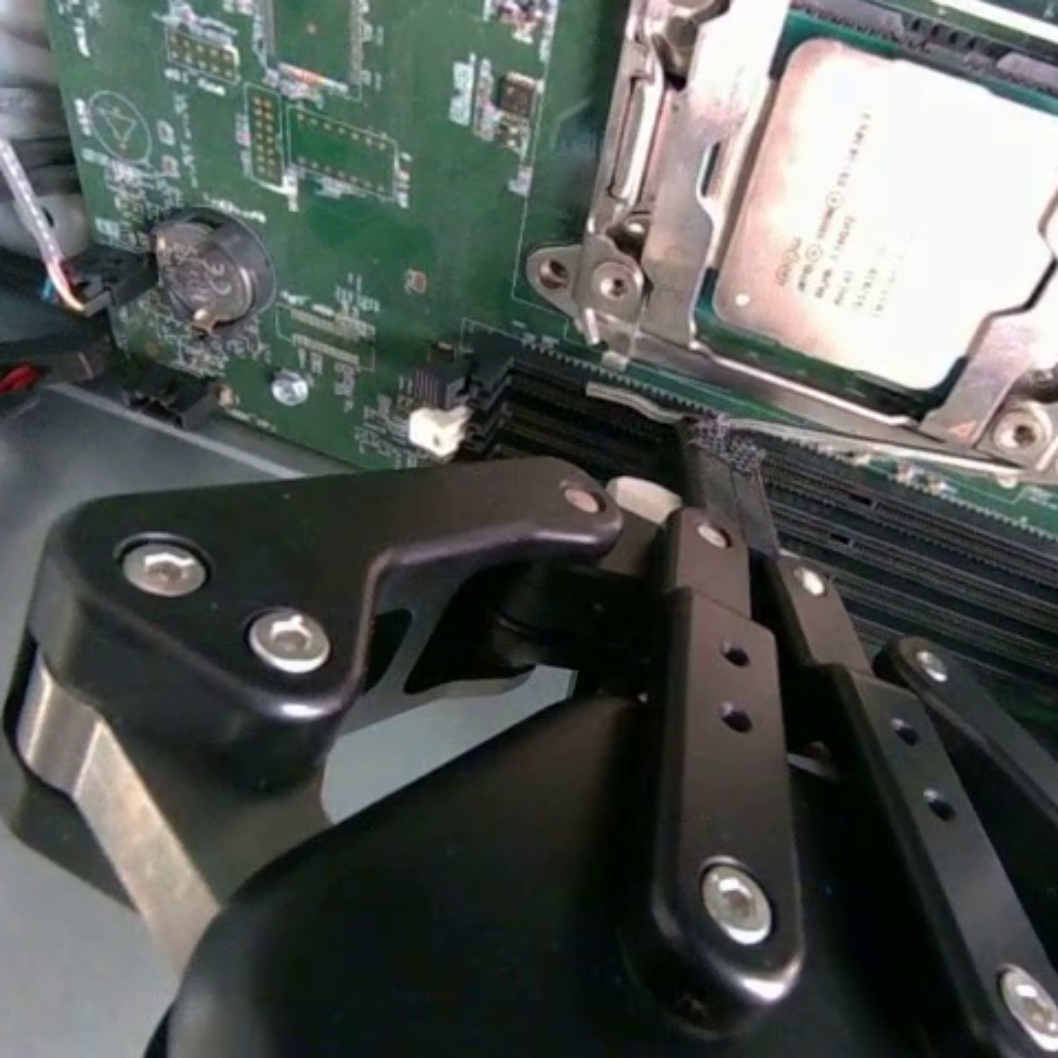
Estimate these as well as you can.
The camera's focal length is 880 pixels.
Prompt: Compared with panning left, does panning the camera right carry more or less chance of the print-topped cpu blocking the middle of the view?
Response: more

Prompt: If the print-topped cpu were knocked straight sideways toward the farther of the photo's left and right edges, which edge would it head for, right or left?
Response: left

